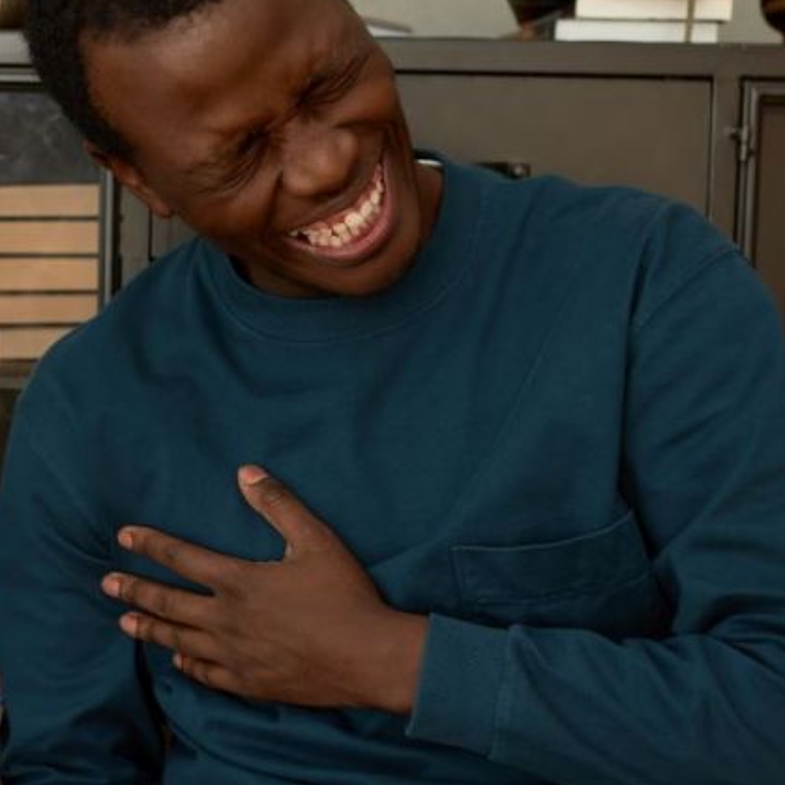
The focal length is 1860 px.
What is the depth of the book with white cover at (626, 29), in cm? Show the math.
Opposite edges: (551, 30), (720, 32)
True span ~ 17.6 cm
Span in pixels = sqrt((720 - 551)**2 + (32 - 30)**2) = 169 px
Depth = focal length * true span / span in pixels = 1860 * 17.6 / 169 = 193.7 cm
